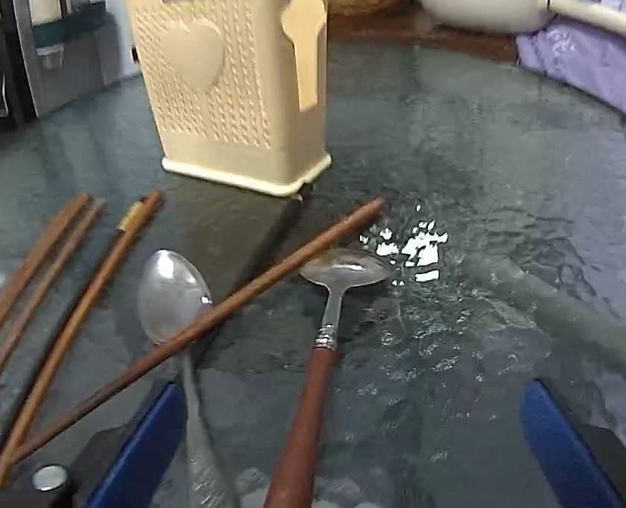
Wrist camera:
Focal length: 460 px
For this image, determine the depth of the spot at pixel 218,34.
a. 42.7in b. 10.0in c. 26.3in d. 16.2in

b

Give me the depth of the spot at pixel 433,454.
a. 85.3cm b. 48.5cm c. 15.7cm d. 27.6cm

c

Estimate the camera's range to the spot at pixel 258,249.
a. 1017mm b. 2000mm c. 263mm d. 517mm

c

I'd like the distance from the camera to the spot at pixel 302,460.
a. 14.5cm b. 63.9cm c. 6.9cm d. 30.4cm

a

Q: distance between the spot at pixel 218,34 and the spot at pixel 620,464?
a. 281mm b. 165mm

a

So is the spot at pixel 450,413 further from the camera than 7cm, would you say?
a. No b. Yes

b

